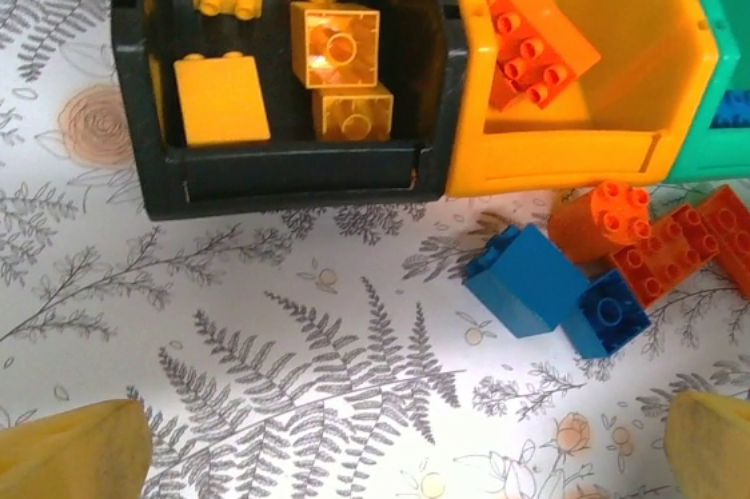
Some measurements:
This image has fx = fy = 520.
Query: With the gripper camera fixed, should the yellow-orange lego at pixel 222,102 be shifted right or left to centre it horizontally?
Result: right
Query: Should the robot shift its gripper right or left to close the space between the gripper and the black container at pixel 292,170?
Result: left
Query: Which vertical direction in image space decreases the gripper's distance from the yellow-orange lego at pixel 222,102?
Result: up
